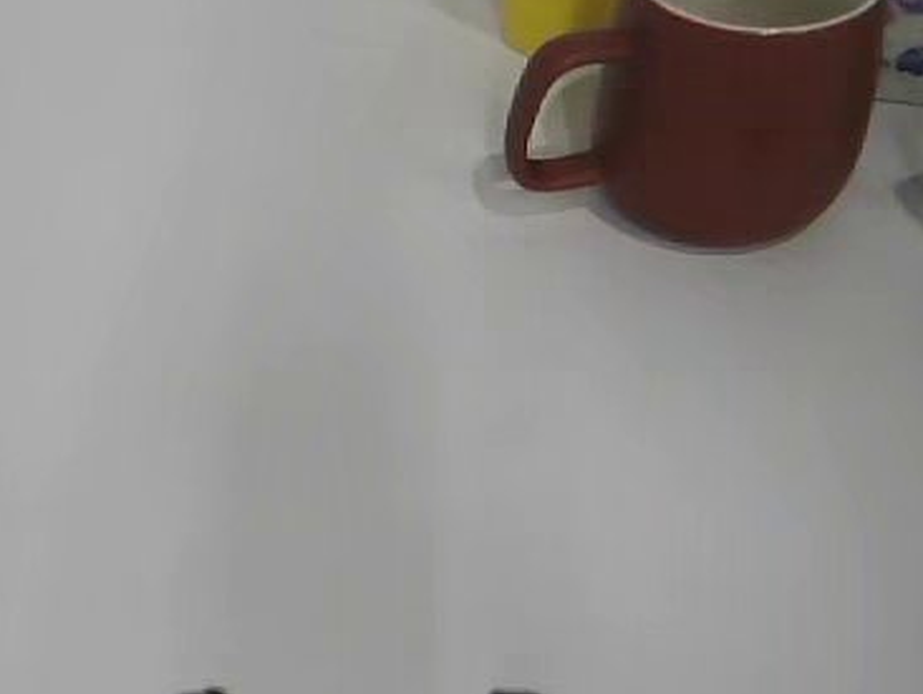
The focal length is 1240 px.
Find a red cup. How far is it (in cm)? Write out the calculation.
Location: (745, 51)
Edges: (603, 30), (869, 119)
Span in the image = sqrt((869 - 603)^2 + (119 - 30)^2) = 280 px
Actual span: about 8.9 cm
Depth = focal length * actual span / span in the image = 1240 * 8.9 / 280 = 39.4 cm
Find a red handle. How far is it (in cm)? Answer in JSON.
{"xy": [571, 51], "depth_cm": 39.8}
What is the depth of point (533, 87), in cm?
40.3
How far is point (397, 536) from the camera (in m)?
0.35
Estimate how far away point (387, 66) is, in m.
0.52
